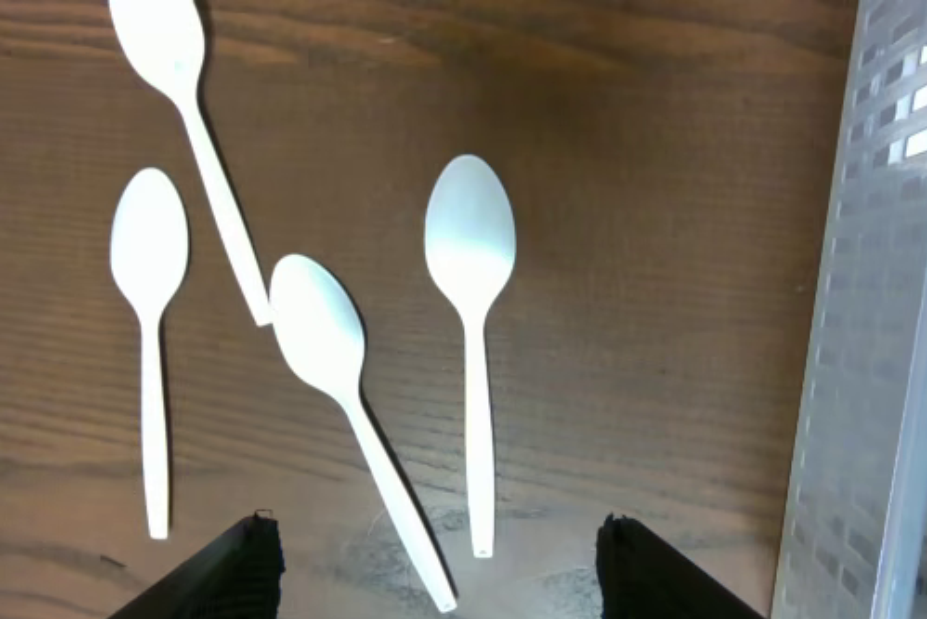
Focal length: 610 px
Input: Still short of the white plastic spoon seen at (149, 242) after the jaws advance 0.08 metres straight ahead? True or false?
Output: True
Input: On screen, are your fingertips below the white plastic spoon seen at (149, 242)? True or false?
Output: True.
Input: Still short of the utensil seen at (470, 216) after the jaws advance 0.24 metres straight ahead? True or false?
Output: False
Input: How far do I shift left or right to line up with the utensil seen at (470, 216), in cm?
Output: 1.7 centimetres to the right, roughly.
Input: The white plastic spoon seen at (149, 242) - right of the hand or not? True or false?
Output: False
